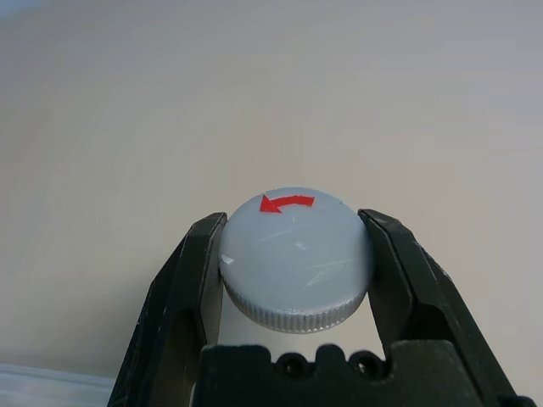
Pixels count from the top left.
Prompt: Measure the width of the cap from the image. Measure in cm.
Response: 4.8 centimeters

